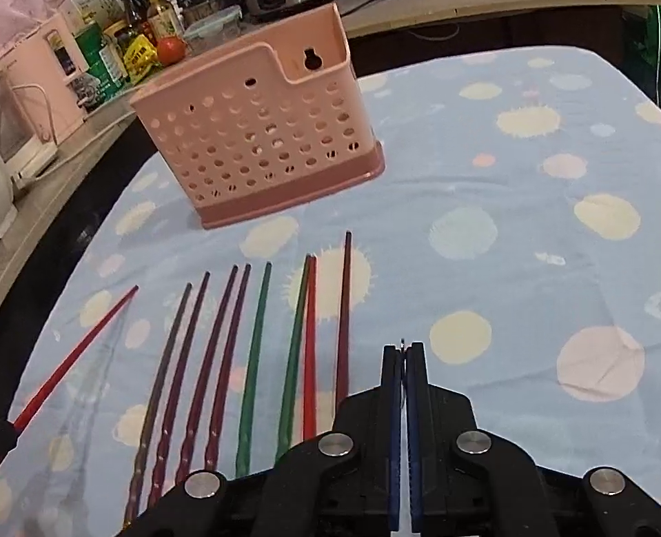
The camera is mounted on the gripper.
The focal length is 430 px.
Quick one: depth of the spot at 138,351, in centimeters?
32
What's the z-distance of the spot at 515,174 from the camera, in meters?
0.30
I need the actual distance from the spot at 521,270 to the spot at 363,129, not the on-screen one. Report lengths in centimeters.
18
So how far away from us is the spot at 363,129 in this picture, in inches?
13
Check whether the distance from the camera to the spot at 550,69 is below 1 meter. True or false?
true
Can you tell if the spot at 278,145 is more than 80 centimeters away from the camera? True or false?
false
